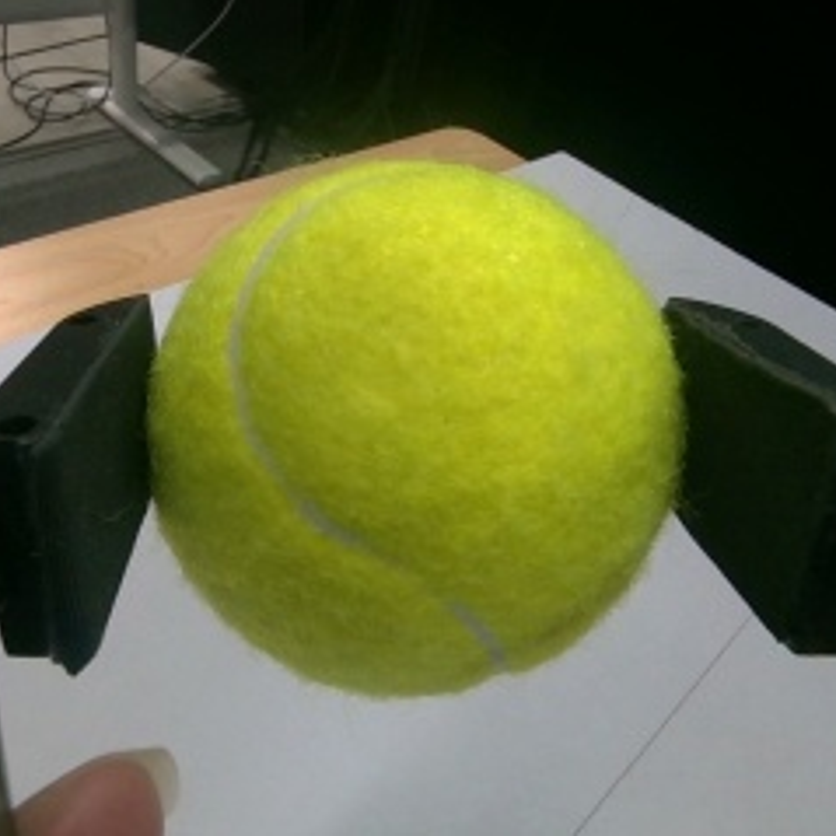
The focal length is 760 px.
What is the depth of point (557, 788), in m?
0.24
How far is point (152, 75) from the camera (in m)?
2.17
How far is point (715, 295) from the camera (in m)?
0.48
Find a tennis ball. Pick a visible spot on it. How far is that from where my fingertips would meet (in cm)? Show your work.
Where the fingertips would meet: pixel (389, 383), depth ≈ 10.8 cm
Tennis ball: pixel (414, 428), depth ≈ 8.4 cm
Forward = object depth - fingertip depth = 8.4 - 10.8 = -2.4 cm
Right of the fingertips ≈ 0.2 cm
Down from the fingertips ≈ 0.6 cm
Distance = √(forward² + right² + down²) = √((-2.4)² + 0.2² + 0.6²) = 2.5 cm
